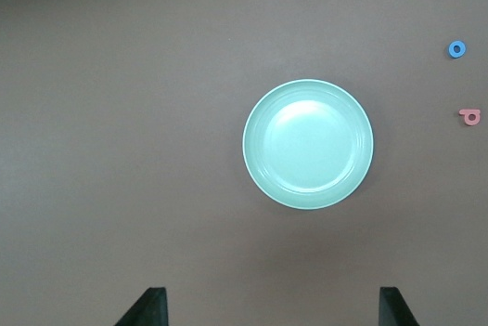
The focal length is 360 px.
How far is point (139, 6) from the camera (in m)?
0.553
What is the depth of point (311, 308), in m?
0.597
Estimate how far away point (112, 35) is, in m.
0.558
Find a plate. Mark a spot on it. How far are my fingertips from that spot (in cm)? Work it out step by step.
Where the fingertips would meet: pixel (274, 295), depth ≈ 16.4 cm
Plate: pixel (307, 136), depth ≈ 56.1 cm
Forward = object depth - fingertip depth = 56.1 - 16.4 = 39.7 cm
Right of the fingertips ≈ 2.7 cm
Down from the fingertips ≈ -9.8 cm
Distance = √(forward² + right² + down²) = √(39.7² + 2.7² + (-9.8)²) = 41.0 cm
